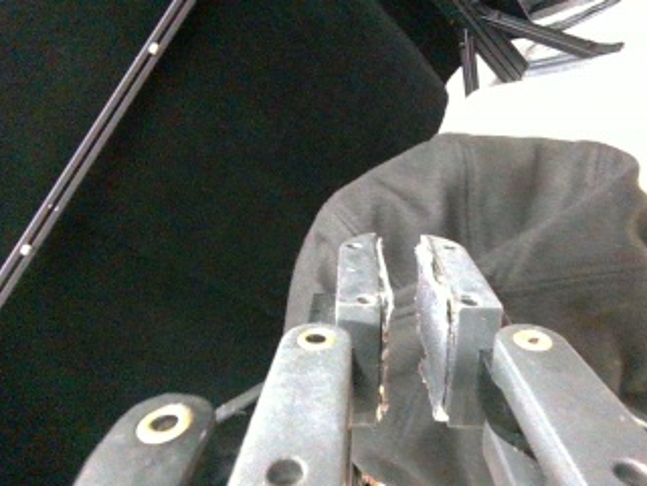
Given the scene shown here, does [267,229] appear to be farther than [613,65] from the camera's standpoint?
Yes

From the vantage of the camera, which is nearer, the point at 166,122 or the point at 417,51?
the point at 166,122

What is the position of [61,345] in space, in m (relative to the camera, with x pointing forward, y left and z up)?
(1.143, 0.647, -0.254)

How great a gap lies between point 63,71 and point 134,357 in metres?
0.719

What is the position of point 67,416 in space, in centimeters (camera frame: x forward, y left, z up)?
(119.0, 65.9, -44.8)

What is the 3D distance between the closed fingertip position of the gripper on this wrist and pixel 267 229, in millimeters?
1201

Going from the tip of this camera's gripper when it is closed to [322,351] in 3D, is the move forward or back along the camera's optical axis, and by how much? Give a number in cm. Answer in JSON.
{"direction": "back", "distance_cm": 4.2}

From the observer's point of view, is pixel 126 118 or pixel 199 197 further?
pixel 199 197

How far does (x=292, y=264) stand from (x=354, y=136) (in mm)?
437

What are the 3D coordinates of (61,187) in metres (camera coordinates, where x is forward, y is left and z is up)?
(1.031, 0.584, 0.125)

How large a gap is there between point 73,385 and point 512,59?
1666 mm

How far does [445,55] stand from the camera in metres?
1.600

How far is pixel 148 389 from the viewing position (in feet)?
4.134

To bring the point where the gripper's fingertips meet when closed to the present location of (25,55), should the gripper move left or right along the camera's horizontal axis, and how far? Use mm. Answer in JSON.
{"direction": "left", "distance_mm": 642}

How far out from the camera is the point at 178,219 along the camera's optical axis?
1.189m

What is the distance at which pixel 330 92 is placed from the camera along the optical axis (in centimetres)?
129.3

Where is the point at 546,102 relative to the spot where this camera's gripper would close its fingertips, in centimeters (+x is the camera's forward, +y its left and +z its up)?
(42.2, -26.6, 18.5)

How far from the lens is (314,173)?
1.322 metres

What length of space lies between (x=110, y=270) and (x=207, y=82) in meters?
0.535

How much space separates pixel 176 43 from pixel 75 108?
0.278 meters

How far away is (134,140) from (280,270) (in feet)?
1.718

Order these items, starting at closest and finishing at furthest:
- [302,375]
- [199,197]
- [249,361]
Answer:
[302,375] → [199,197] → [249,361]

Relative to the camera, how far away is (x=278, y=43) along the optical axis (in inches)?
47.27

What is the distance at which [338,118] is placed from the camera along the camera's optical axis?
1.320 meters

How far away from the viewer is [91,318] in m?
1.157

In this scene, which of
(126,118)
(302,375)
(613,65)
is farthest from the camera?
(126,118)

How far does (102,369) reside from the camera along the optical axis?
119.7 cm
